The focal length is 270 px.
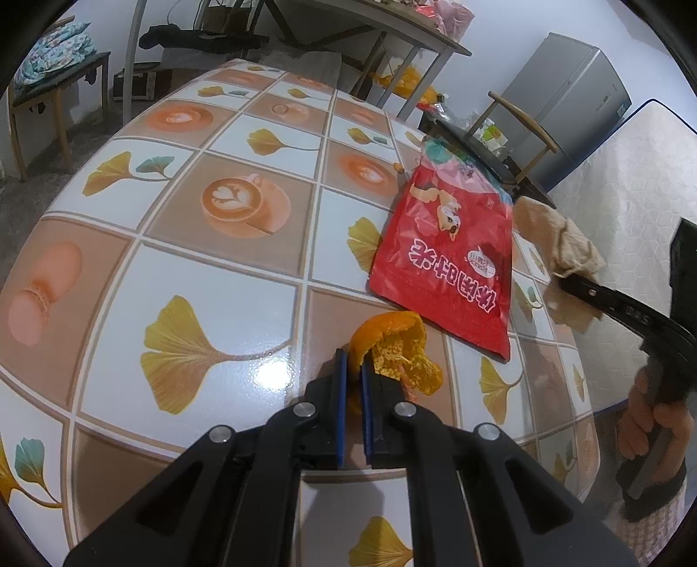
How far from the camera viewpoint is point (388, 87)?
1.02 meters

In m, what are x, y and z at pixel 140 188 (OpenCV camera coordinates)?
(-0.132, -0.067, 0.122)

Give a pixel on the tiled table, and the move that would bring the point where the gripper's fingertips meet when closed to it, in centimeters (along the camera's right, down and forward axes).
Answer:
(196, 279), offset (-7.4, -4.1, -1.4)

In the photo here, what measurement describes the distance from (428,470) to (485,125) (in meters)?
2.17

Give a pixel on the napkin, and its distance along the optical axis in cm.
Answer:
(558, 238), 17.8 cm

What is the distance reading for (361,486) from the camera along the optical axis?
0.325ft

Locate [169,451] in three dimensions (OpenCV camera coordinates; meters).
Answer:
(-0.070, 0.062, 0.073)

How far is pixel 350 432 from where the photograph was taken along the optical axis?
0.11 m

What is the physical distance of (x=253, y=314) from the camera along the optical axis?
12.2cm

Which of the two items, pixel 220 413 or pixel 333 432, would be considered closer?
pixel 333 432

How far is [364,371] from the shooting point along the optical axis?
0.09m

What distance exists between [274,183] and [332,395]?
0.16 meters

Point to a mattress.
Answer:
(627, 183)

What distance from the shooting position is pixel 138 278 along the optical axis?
0.329 ft

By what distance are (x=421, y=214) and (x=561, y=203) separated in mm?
1830

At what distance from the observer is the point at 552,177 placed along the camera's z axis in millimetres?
1372

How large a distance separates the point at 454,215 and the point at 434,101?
1.83 m

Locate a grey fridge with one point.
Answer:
(566, 100)

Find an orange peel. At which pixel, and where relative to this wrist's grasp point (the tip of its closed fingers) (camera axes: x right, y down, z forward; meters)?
[399, 353], offset (0.022, -0.009, -0.019)

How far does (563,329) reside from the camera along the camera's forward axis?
0.889 ft

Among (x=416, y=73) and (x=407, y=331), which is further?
(x=416, y=73)

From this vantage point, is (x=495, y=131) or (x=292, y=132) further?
(x=495, y=131)
